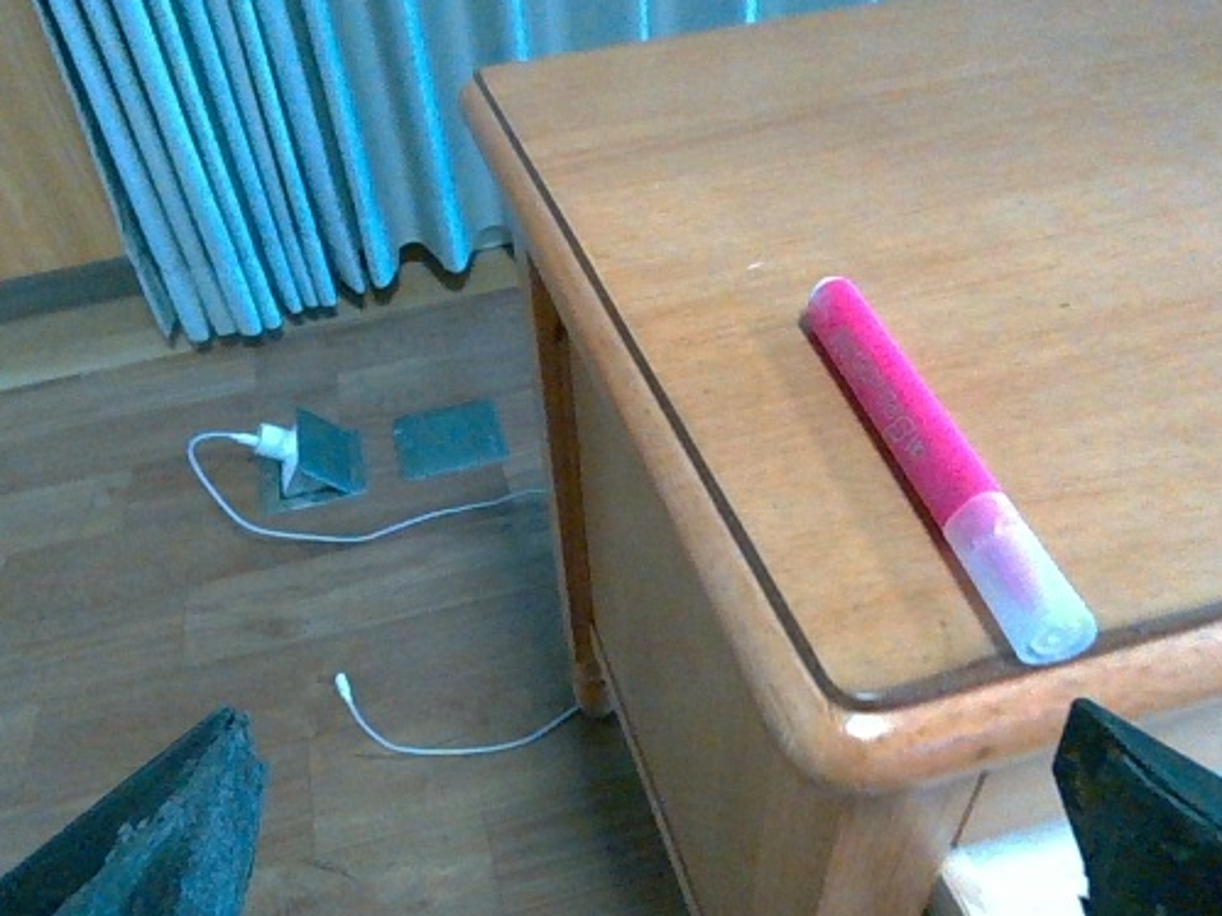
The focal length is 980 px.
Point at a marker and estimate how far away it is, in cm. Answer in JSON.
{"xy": [1044, 615], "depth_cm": 19.2}
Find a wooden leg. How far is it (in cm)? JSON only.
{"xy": [586, 677], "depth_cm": 78.8}
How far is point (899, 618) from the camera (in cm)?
20.6
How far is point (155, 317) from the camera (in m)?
1.220
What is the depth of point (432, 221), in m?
1.256
